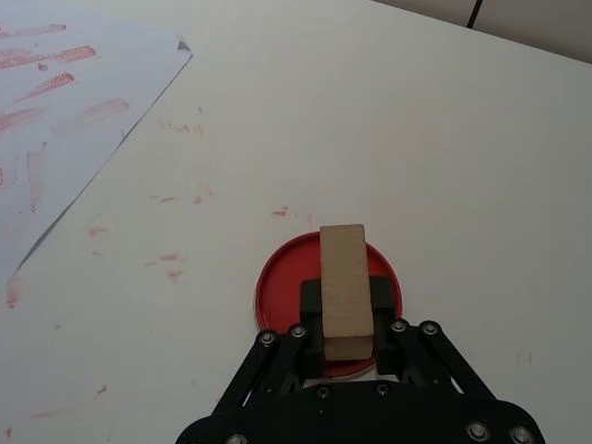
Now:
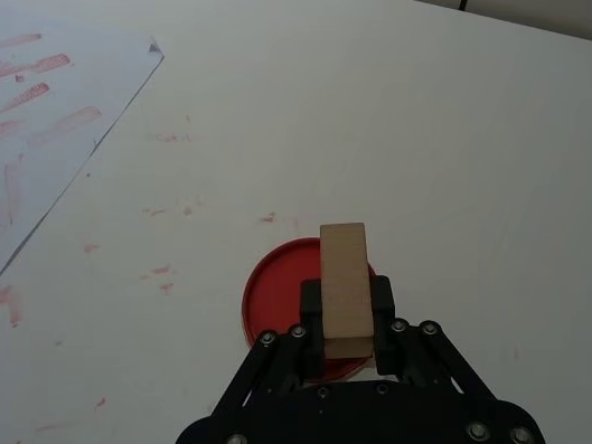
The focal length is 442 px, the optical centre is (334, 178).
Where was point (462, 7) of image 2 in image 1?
[470, 25]
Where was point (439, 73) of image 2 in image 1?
[449, 85]
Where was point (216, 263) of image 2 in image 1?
[227, 252]
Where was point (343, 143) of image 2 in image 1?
[355, 145]
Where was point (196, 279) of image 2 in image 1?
[207, 265]
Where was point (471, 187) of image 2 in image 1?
[478, 193]
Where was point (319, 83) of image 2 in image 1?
[334, 88]
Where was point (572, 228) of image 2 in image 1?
[574, 237]
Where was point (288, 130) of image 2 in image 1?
[302, 130]
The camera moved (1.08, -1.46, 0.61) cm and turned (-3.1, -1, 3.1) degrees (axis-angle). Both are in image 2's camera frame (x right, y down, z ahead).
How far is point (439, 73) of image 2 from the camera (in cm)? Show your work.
Same point in image 1: (449, 85)
Lens distortion: small
Corrected for the turn = (449, 85) rotated by (3.1, 1, -3.1) degrees = (453, 53)
Disparity in y = 53 - 73 = -20 px
Pixels from centre = 53 - 178 = -125 px
Depth = (focal length × move down - pixels from centre × move ahead) / disparity = (442 × (-1.46) - (-125) × 0.61) / (-20) = (-645.32 - (-76.25)) / (-20) = -569.07 / (-20) = 28.5 cm
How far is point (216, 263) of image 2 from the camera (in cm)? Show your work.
Same point in image 1: (227, 252)
Lens distortion: small
Corrected for the turn = (227, 252) rotated by (3.1, 1, -3.1) degrees = (239, 233)
Disparity in y = 233 - 263 = -30 px
Pixels from centre = 233 - 178 = 55 px
Depth = (focal length × move down - pixels from centre × move ahead) / disparity = (442 × (-1.46) - 55 × 0.61) / (-30) = (-645.32 - 33.55) / (-30) = -678.87 / (-30) = 22.6 cm
